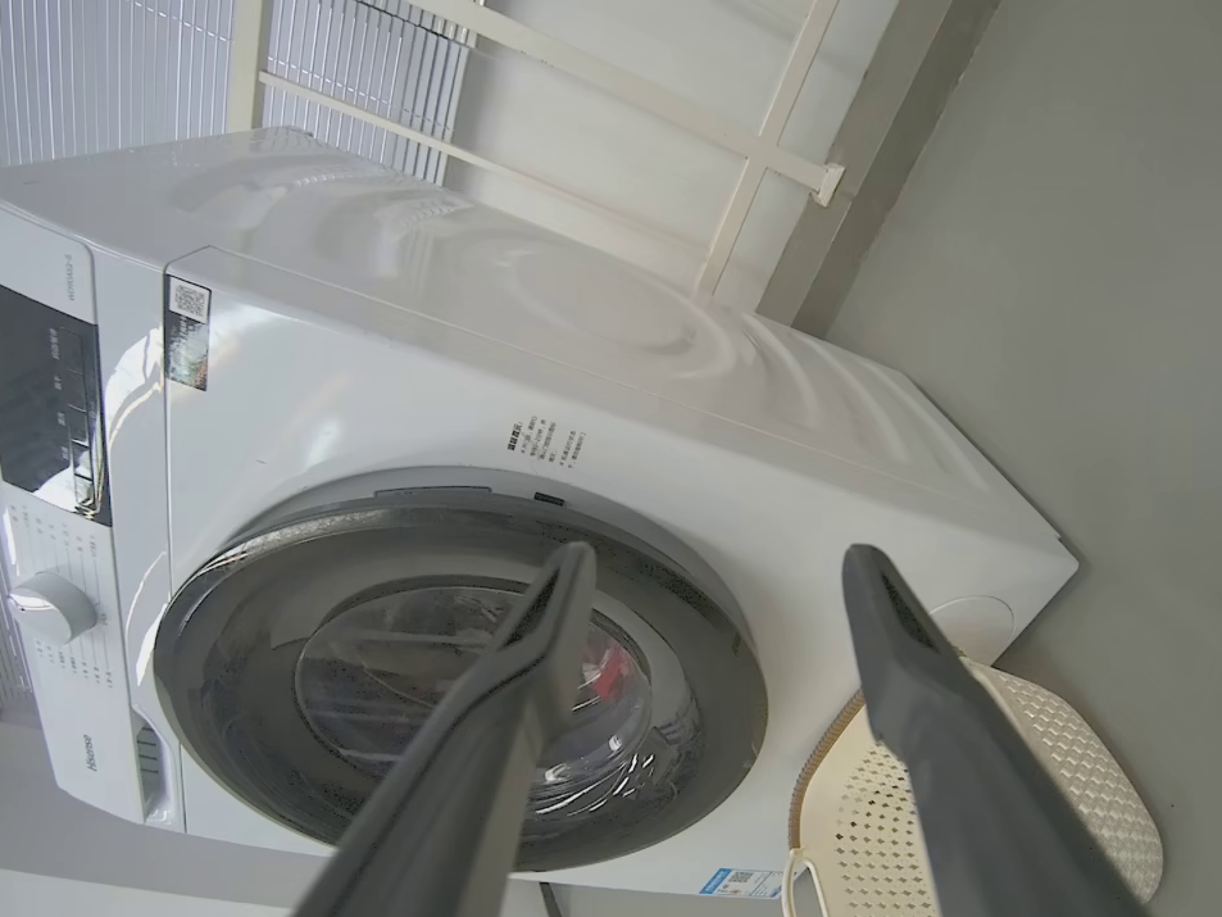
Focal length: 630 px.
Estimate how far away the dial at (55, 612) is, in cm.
48.7
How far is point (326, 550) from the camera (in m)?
0.405
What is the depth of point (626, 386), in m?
0.446
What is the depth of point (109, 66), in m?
0.925
